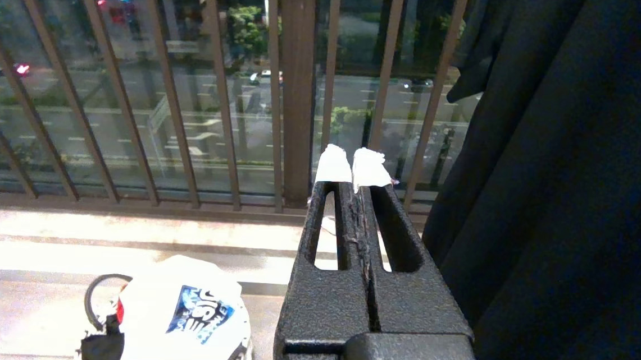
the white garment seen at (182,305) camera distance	81.9 cm
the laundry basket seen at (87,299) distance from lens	84.7 cm
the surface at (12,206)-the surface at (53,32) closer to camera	the surface at (53,32)
